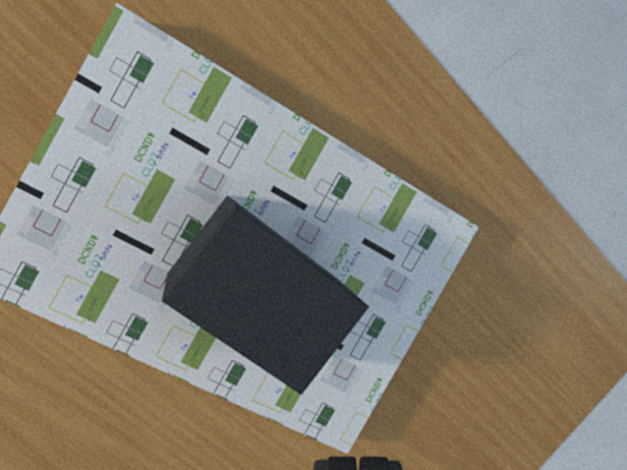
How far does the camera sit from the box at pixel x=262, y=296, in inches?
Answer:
8.7 inches
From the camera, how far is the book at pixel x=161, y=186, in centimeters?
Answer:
25.8 centimeters
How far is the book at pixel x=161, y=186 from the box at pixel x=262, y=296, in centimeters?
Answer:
7.8 centimeters
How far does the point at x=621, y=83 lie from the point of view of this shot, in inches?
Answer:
12.8 inches
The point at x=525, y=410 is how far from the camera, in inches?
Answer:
13.5 inches
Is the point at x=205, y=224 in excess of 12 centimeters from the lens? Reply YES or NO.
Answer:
YES
